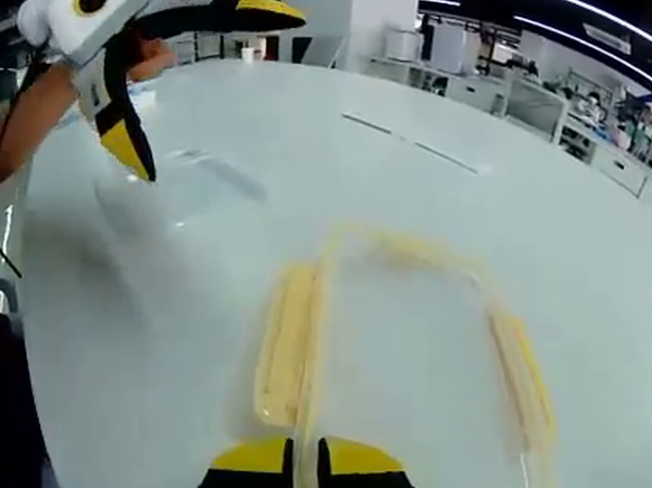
**From where this photo was taken, how far away is the white table at pixel (537, 167), in centimetres? Roughly is fine. Write numbers in words.**
fifty-six centimetres

**By how much does the camera's distance to the surface at (357, 198) exceed its distance to the surface at (39, 369), in centimetres? Roughly is fine. Write numbers in words.**
twenty centimetres

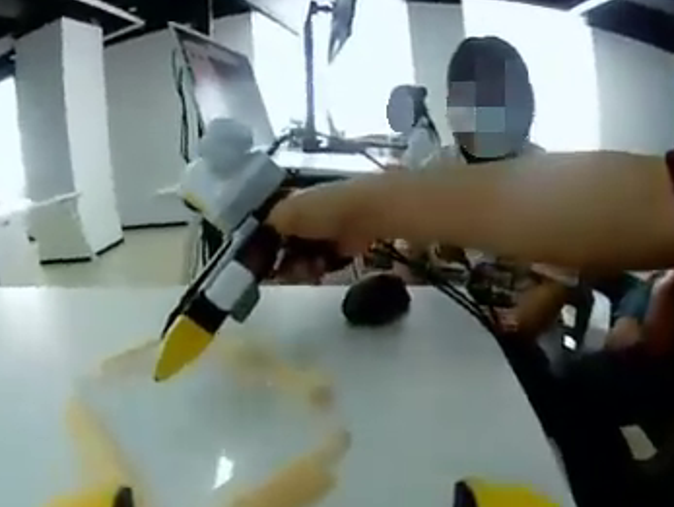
**From where this photo was taken, how far away is the surface at (315, 494), in centimetres? Roughly is fine. Write numbers in words.**
twenty centimetres

**By how much does the camera's distance to the surface at (113, 181) exceed its distance to the surface at (309, 492), in centimetres? Roughly is fine. Write numbers in words.**
three hundred seventy-eight centimetres

